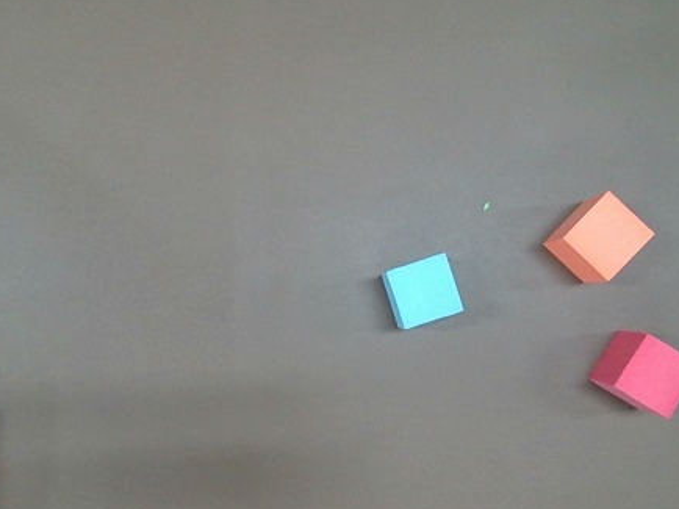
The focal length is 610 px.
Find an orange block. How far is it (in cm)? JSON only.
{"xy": [596, 241], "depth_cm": 56.5}
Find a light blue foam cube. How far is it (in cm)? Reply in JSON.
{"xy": [423, 292], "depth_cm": 56.8}
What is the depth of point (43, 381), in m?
0.647
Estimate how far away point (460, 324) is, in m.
0.629
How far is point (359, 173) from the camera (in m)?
0.629
